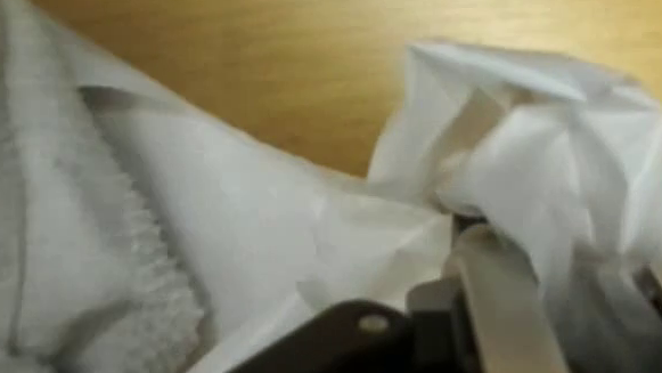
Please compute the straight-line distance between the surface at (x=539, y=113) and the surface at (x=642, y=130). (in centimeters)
1.5 cm
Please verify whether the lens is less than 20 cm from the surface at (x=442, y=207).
Yes
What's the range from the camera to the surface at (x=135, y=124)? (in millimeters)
192 mm
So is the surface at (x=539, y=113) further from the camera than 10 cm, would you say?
Yes
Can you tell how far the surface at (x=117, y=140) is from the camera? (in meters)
0.195 m
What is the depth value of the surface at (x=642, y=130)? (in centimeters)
12.3 cm
